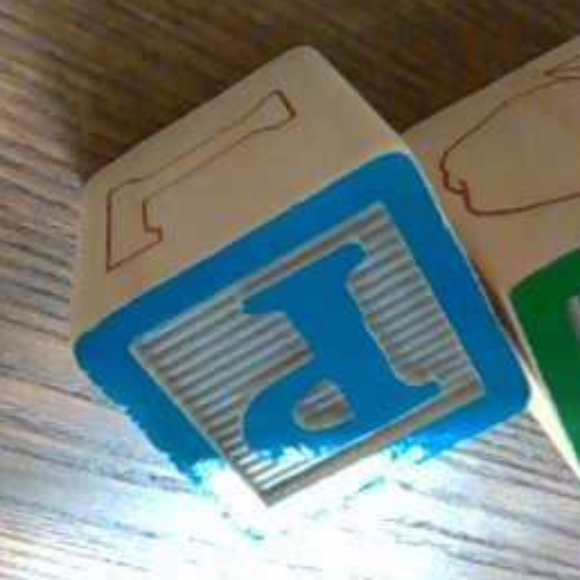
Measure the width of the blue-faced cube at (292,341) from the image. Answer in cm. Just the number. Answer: 2.9
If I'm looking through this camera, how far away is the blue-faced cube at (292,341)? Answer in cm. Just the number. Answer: 5.9
